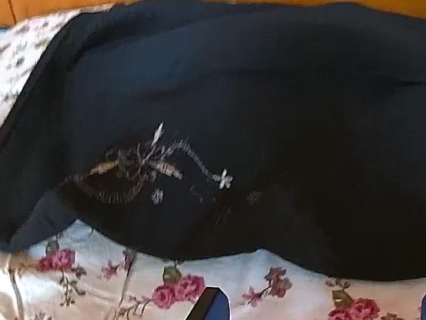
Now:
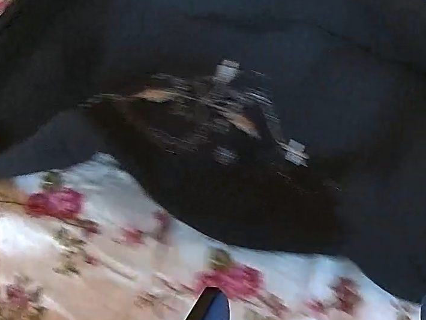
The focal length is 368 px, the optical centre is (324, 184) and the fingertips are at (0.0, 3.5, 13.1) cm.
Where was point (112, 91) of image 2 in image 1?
[76, 172]
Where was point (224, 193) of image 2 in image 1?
[164, 224]
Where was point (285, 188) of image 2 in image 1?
[214, 209]
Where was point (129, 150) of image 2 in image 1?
[90, 212]
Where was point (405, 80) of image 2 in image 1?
[324, 88]
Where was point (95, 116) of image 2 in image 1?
[63, 194]
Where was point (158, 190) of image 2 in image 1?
[118, 234]
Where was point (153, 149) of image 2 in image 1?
[108, 206]
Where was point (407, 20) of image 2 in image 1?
[320, 34]
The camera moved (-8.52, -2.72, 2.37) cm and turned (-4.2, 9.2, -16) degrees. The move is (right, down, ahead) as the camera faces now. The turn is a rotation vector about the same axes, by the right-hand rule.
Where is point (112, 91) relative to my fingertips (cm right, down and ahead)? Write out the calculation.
Same point in image 1: (76, 172)
Lens distortion: too large to triangulate
Depth by eye ≈ 16.7 cm
Right of the camera ≈ -11.3 cm
Down from the camera ≈ -5.0 cm
From the fingertips = (right, down, depth) - fingertips = (-11.3, -5.0, 16.7) - (0.0, 3.5, 13.1) = (-11.3, -8.5, 3.6) cm
Between the fingers? no
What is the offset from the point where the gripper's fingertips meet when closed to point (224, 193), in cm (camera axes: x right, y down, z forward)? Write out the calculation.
Same point in image 1: (164, 224)
Lens distortion: too large to triangulate
Depth by eye ≈ 16.9 cm
Right of the camera = (x - centre x) * depth / focal length = (224 - 324) * 16.9 / 368 = -4.6 cm
Down from the camera = (y - centre y) * depth / focal length = (193 - 184) * 16.9 / 368 = 0.4 cm
From the fingertips = (right, down, depth) - fingertips = (-4.6, 0.4, 16.9) - (0.0, 3.5, 13.1) = (-4.6, -3.1, 3.8) cm
Between the fingers? no
